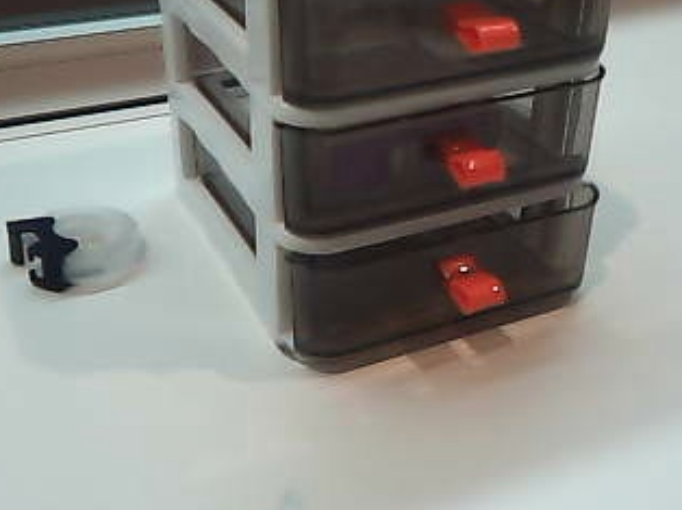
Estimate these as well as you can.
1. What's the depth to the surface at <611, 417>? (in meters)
I'd estimate 0.354 m.
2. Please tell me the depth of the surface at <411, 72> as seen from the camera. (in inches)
Roughly 12.7 in.
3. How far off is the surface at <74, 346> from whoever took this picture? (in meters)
Depth: 0.386 m.
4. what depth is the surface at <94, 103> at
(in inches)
22.8 in.
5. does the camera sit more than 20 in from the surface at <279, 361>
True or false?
False.
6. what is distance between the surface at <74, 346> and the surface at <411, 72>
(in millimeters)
Straight line: 171 mm.
